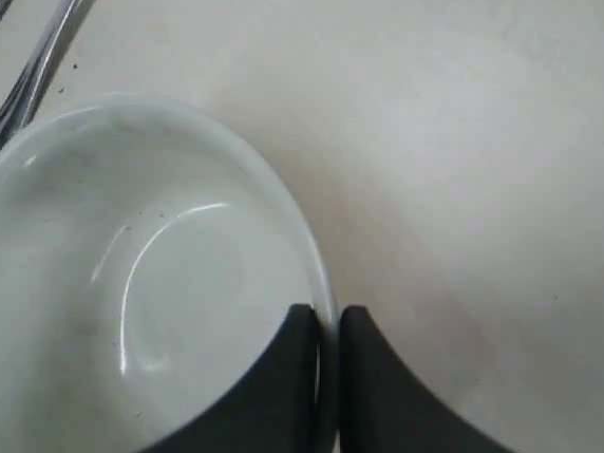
Between the spot at pixel <7, 7> and the spot at pixel <359, 131>, the object deeper in the scene is the spot at pixel <7, 7>.
Between the spot at pixel <572, 148> and the spot at pixel <155, 220>, the greater distance from the camera belongs to the spot at pixel <155, 220>.
As the crow flies, the spot at pixel <155, 220> to the spot at pixel <427, 170> is 8.8cm.
The spot at pixel <135, 52> appears at a camera distance of 18.7cm.
The distance between the lens and the spot at pixel <427, 170> is 15.5cm.
